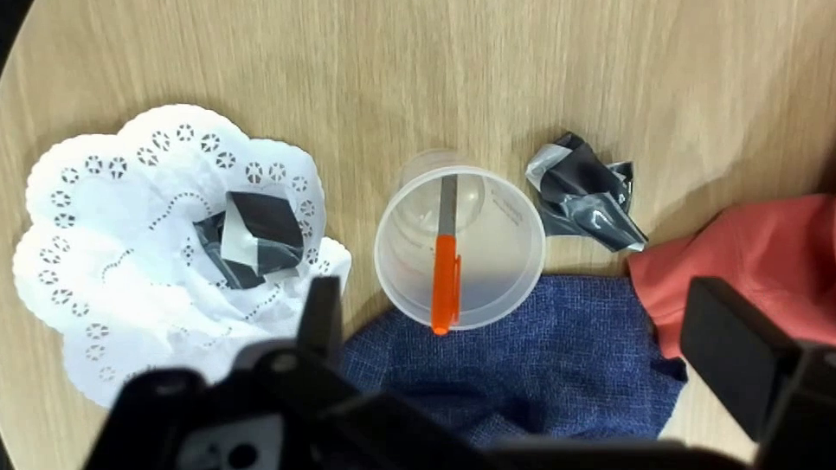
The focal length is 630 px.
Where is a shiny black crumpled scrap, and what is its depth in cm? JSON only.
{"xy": [581, 191], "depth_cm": 42.3}
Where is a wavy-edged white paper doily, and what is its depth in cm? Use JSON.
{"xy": [93, 260], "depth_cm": 43.5}
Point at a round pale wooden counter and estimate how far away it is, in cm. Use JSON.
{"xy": [386, 44], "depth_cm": 40.6}
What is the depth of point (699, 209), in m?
0.454
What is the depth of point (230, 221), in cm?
39.5
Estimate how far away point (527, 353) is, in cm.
47.8
